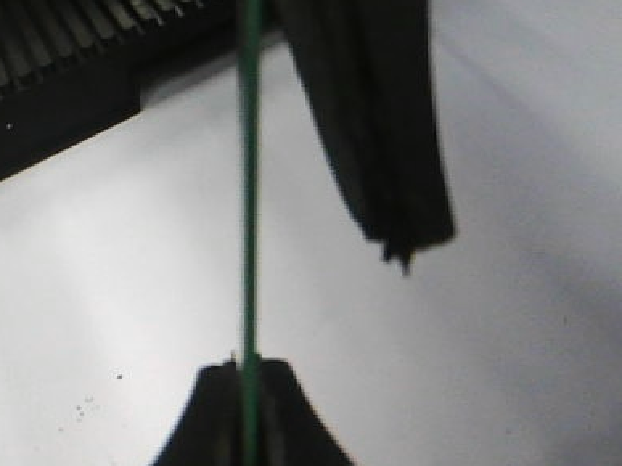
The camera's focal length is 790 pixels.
Please tell me the depth of the spot at pixel <454, 286> as seen from the camera. Answer in centimeters. Format: JSON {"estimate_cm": 28.0}
Depth comparison between the spot at pixel <155, 405> and the spot at pixel <304, 63>: which is farther? Format: JSON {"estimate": "spot at pixel <155, 405>"}
Which of the spot at pixel <269, 37> and the spot at pixel <364, 103> is the camera farther from? Format: JSON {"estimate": "spot at pixel <269, 37>"}
